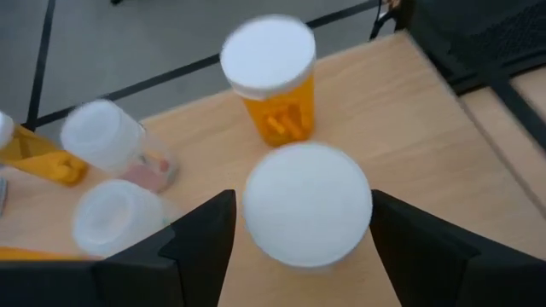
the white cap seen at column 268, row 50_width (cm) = 4.2
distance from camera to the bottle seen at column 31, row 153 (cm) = 16.1
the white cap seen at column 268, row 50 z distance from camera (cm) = 12.2
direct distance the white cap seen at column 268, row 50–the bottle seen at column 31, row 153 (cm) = 15.3
